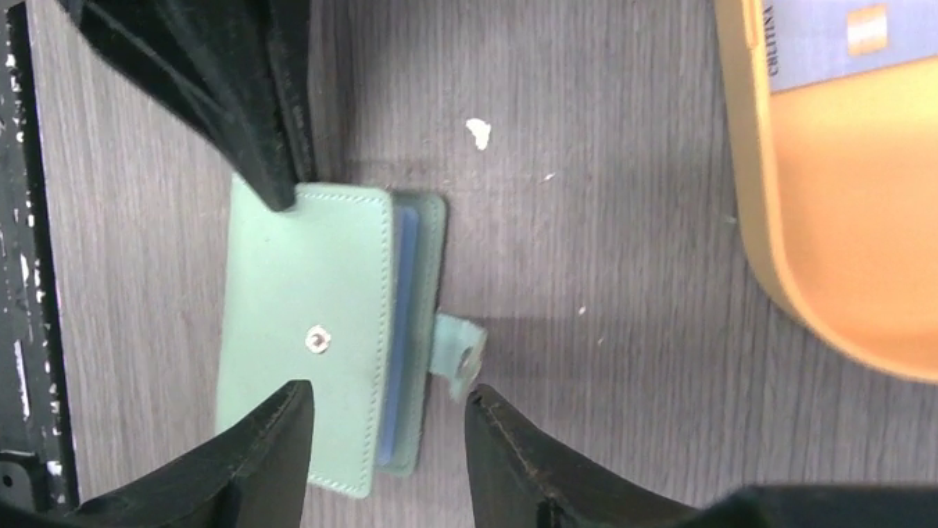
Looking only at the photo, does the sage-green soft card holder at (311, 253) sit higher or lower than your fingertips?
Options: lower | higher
higher
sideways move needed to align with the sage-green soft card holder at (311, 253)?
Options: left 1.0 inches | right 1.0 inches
left 1.0 inches
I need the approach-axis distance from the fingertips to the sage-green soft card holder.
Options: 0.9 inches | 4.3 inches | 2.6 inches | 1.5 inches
2.6 inches
